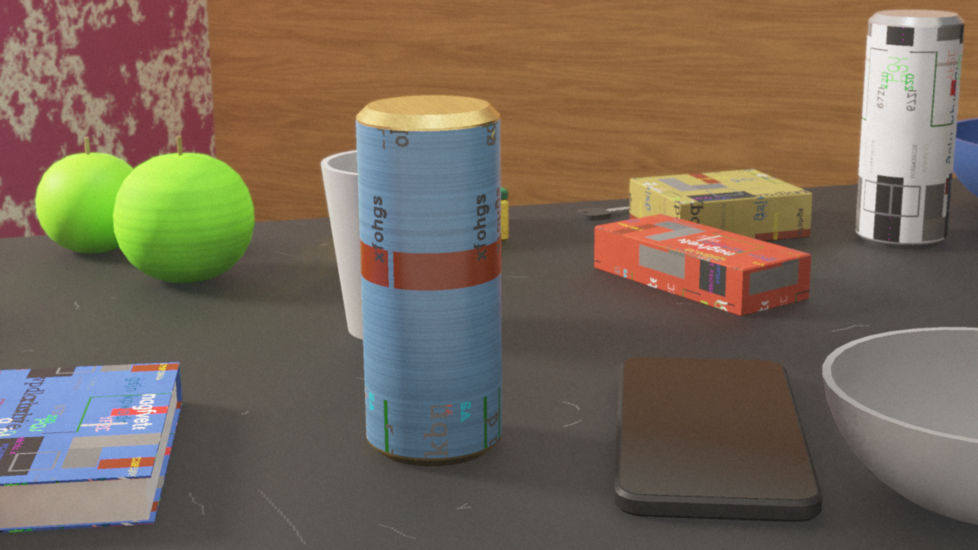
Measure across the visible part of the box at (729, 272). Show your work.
Real size ~ 12.4 cm
Endpoints: (595, 236), (809, 294)
Size in the image = sqrt((809 - 595)**2 + (294 - 236)**2) = 222 px
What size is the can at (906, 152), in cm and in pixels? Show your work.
Real size ~ 13.6 cm
Endpoints: (900, 248), (917, 10)
Size in the image = sqrt((917 - 900)**2 + (248 - 10)**2) = 239 px
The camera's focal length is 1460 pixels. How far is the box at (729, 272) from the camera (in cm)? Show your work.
Distance from the camera = focal length * real size / size in the image = 1460 * 12.4 / 222 = 81.5 cm
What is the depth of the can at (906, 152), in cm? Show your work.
Distance from the camera = focal length * real size / size in the image = 1460 * 13.6 / 239 = 83.1 cm
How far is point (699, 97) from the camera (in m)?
4.095
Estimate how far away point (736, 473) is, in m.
0.522
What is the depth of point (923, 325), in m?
0.713
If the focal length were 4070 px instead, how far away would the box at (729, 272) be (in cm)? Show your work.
Distance from the camera = focal length * real size / size in the image = 4070 * 12.4 / 222 = 227.3 cm
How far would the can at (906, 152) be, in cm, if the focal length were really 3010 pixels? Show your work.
Distance from the camera = focal length * real size / size in the image = 3010 * 13.6 / 239 = 171.3 cm
